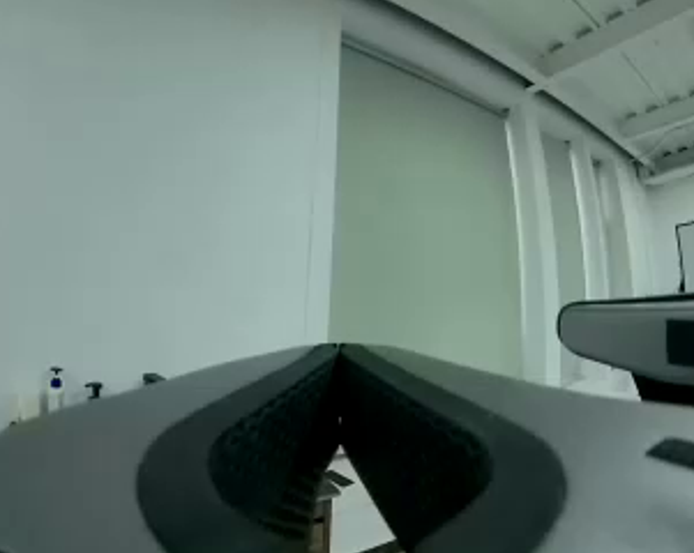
Depth to the point at 65,93, please.
2.8 feet.

Depth to the point at 192,12, please.
3.5 feet.

Depth to the point at 280,51, please.
4.1 feet.

Depth to the point at 291,157, please.
4.2 feet.

Depth to the point at 404,56, please.
6.0 feet.

Depth to the point at 487,199, please.
7.0 feet.

What's the range from the camera to the point at 409,116?
6.0 feet.

What's the length of the vector from the point at 192,12 to the point at 291,157?
2.5 feet.

